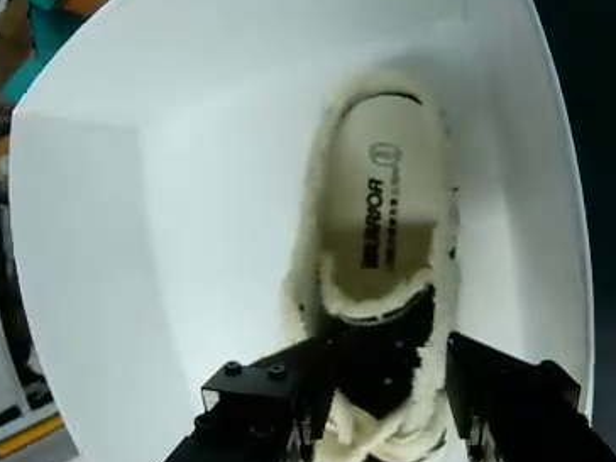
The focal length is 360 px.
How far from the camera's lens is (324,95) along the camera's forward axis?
22.4 centimetres

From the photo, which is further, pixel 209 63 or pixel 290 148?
pixel 290 148

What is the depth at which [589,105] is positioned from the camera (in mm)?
155

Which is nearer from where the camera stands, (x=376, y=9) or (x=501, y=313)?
(x=376, y=9)

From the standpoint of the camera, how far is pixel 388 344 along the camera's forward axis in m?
0.151

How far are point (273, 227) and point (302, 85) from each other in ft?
0.325

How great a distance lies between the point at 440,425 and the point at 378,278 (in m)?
0.086

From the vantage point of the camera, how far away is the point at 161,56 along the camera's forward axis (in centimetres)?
18.2

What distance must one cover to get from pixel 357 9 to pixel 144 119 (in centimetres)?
20.8

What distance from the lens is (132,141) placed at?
0.965ft

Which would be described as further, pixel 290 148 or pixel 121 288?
pixel 121 288

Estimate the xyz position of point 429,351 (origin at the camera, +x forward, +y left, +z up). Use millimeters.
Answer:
(117, -41, -43)

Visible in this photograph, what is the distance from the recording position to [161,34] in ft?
0.522

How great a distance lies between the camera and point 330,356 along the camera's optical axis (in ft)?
0.362

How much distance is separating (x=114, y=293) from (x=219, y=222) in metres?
0.111

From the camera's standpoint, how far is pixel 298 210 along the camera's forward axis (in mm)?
238

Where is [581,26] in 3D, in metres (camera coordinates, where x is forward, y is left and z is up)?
(0.148, -0.165, 0.131)
